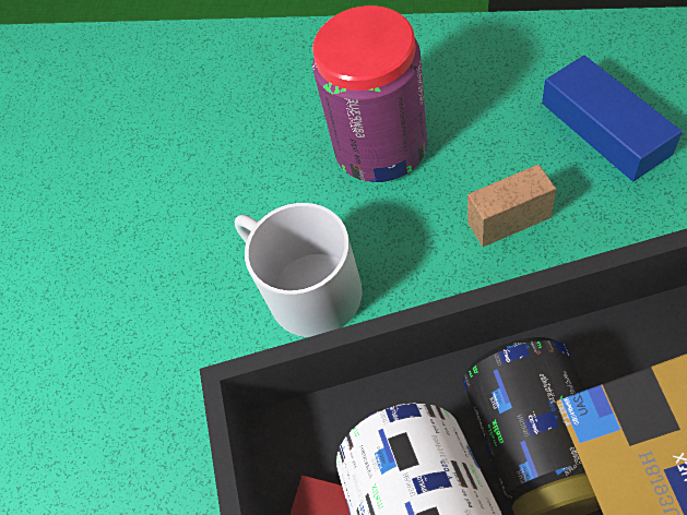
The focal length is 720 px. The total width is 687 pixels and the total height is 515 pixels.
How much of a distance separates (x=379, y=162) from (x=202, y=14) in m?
1.713

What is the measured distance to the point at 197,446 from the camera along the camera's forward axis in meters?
0.576

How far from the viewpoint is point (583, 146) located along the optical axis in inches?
26.09

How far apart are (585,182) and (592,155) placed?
31mm

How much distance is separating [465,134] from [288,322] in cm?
25.6

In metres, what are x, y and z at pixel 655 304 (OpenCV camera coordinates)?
(0.248, 0.038, 0.572)

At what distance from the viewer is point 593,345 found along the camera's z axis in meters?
0.564

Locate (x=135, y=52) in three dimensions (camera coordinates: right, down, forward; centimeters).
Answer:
(-23.5, -23.2, 81.8)

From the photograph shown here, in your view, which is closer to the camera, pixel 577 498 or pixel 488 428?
pixel 577 498

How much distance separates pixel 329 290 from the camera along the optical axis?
55.1 cm

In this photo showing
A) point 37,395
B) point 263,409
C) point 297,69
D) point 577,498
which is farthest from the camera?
point 297,69

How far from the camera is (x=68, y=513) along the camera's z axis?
1.852 feet

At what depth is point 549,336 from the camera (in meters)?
0.573

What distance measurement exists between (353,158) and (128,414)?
293 mm

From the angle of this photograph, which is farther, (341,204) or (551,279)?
(341,204)

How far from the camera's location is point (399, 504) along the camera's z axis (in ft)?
1.347

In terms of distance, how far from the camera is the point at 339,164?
27.03 inches
